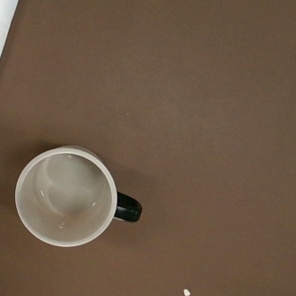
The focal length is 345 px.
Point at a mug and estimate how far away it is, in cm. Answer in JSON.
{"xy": [65, 198], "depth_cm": 40.7}
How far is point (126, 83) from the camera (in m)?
0.387
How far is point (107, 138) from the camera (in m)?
0.397
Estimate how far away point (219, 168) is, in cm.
40.4
